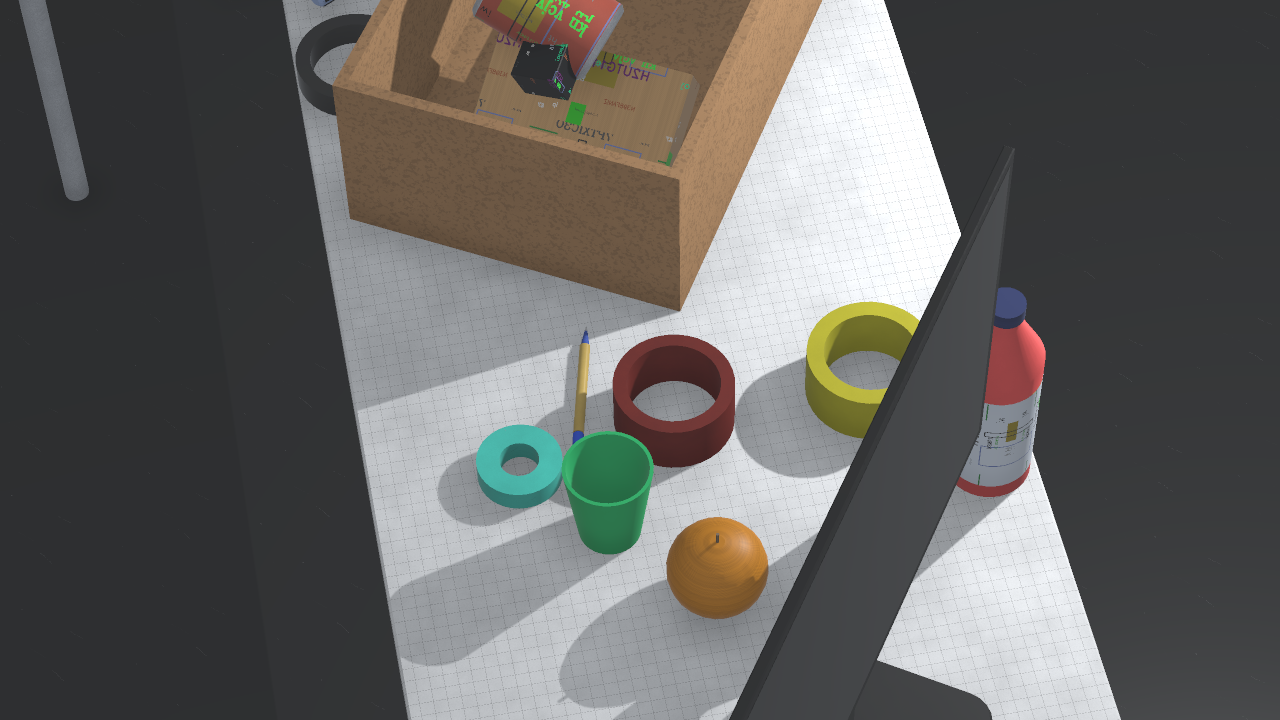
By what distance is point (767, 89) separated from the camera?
9.142 ft

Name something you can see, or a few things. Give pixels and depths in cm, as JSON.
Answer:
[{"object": "cup", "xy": [608, 489], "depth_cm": 256.3}]

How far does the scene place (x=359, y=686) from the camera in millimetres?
3378

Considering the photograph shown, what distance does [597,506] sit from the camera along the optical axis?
247.9cm

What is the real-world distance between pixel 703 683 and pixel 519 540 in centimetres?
19.6

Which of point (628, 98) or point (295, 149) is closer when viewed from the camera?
point (628, 98)

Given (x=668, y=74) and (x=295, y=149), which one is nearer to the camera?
(x=668, y=74)

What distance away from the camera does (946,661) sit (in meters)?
2.485

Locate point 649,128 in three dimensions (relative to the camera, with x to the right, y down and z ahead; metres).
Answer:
(0.008, -0.197, 2.746)

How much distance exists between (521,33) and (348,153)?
6.94 inches

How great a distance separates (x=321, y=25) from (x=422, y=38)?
12.7 cm

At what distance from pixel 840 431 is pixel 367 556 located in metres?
0.986

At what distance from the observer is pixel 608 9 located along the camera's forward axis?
270.1 cm

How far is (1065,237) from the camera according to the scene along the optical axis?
3.731 metres

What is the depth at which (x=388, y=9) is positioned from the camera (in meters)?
2.676

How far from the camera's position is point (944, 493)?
2.392 m

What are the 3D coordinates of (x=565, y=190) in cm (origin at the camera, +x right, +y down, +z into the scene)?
(-6.1, -13.8, 262.3)

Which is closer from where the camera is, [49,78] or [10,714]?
[10,714]
